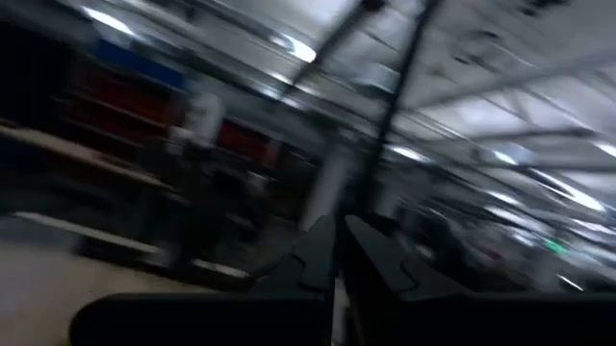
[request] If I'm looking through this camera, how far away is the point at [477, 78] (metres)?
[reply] 3.248 metres.
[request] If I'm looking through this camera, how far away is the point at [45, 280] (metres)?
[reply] 0.514 metres.
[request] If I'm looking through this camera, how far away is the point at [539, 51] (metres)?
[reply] 2.670 metres.
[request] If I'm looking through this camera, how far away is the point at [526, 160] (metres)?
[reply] 4.323 metres.
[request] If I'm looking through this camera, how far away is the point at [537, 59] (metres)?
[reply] 2.755 metres.
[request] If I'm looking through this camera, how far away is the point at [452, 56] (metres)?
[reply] 3.089 metres.
